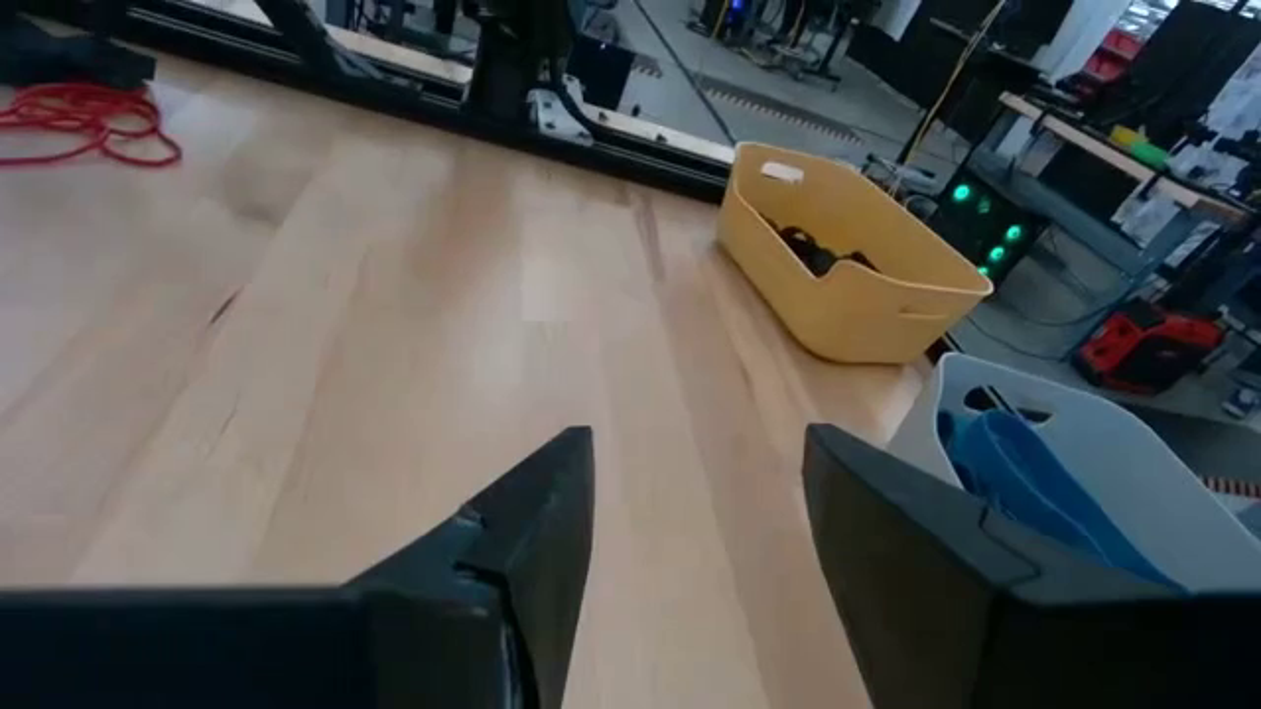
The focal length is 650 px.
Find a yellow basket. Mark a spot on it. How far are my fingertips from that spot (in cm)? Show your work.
Where the fingertips would meet: at (693, 466), depth ~ 10.9 cm
Yellow basket: at (863, 316), depth ~ 42.6 cm
Ahead = object depth - fingertip depth = 42.6 - 10.9 = 31.7 cm
Right of the fingertips ~ 14.4 cm
Down from the fingertips ~ -4.5 cm
Total distance = sqrt(ahead**2 + right**2 + down**2) = sqrt(31.7**2 + 14.4**2 + (-4.5)**2) = 35.1 cm
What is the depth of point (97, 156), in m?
0.359
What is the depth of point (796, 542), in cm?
31.1
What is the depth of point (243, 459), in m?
0.245
